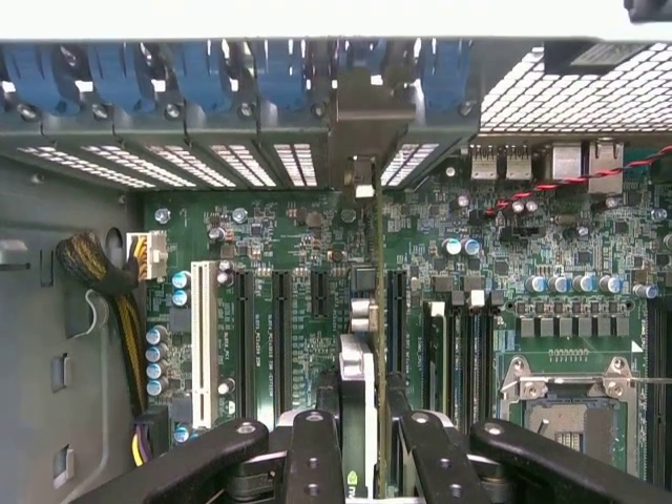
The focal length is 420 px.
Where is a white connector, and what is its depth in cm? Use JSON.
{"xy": [158, 240], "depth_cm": 21.0}
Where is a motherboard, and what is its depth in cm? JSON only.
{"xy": [517, 319], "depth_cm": 22.4}
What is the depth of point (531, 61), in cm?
12.0
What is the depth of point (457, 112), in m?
0.116
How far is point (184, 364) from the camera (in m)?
0.223
